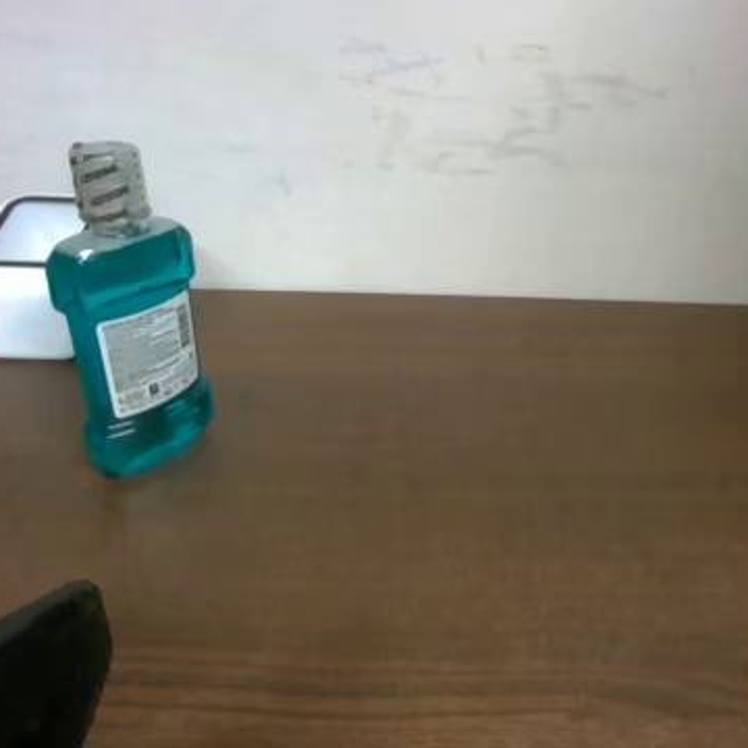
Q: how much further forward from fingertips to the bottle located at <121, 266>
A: 25.2 centimeters.
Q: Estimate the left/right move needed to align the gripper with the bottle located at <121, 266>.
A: 15.6 centimeters left, roughly.
